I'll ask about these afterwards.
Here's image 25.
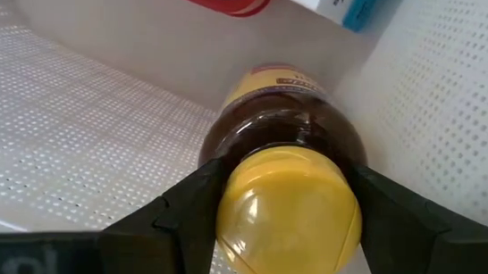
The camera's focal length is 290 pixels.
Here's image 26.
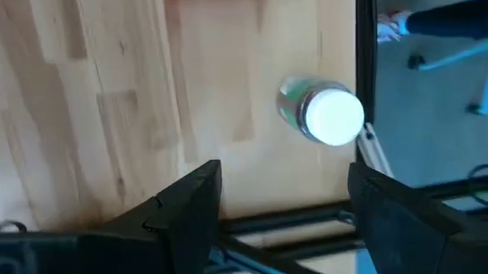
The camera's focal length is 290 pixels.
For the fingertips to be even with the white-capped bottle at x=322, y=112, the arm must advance 6.1 inches.
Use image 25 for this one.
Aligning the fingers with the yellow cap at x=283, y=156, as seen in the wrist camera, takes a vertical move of 0.7 inches up.
